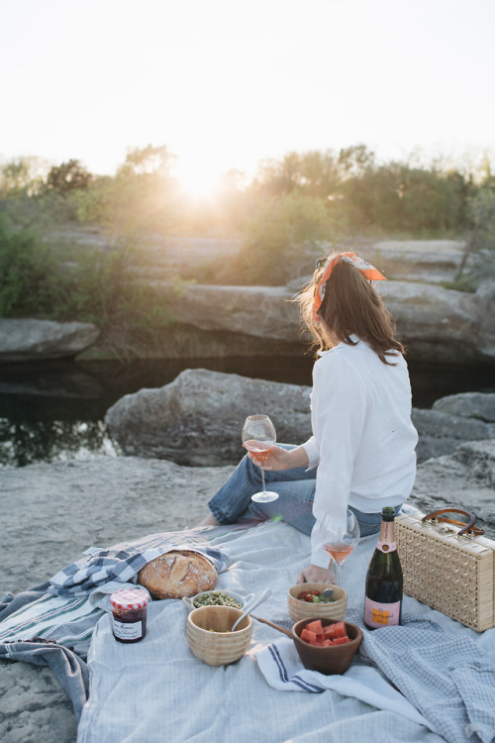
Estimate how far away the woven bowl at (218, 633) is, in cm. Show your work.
Edge pixels: (186, 634), (252, 634)
True size ≈ 25.5 cm
Apparent size = 252 − 186 = 66 px
Focal length ≈ 640 px
Depth = focal length × true size / apparent size = 640 × 25.5 / 66 = 247.3 cm
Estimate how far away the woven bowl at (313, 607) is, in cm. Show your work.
Edge pixels: (287, 603), (347, 601)
True size ≈ 24.7 cm
Apparent size = √((347 − 287)² + (603 − 601)²) = 60 px
Depth = focal length × true size / apparent size = 640 × 24.7 / 60 = 263.5 cm
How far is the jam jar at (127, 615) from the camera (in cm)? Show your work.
Edge pixels: (130, 588), (130, 642)
True size ≈ 22.1 cm
Apparent size = 642 − 588 = 54 px
Depth = focal length × true size / apparent size = 640 × 22.1 / 54 = 261.9 cm
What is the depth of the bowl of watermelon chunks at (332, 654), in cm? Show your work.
Edge pixels: (292, 639), (362, 639)
True size ≈ 25.9 cm
Apparent size = 362 − 292 = 70 px
Depth = focal length × true size / apparent size = 640 × 25.9 / 70 = 236.8 cm
